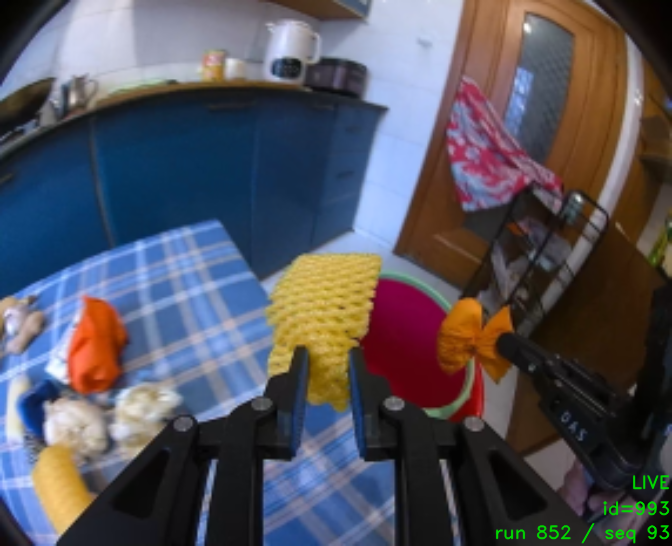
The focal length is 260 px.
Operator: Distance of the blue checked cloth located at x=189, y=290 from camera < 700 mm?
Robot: Yes.
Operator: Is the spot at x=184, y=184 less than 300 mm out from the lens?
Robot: No.
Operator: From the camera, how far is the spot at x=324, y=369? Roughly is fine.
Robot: 116 mm.
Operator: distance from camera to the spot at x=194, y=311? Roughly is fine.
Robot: 269 mm.
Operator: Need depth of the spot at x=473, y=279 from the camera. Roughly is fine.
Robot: 1183 mm.
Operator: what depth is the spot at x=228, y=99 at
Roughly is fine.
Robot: 507 mm.
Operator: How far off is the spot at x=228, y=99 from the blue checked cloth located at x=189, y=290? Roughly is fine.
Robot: 546 mm.
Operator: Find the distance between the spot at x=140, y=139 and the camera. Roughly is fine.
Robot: 391 mm.
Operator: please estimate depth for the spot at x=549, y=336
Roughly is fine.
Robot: 865 mm.
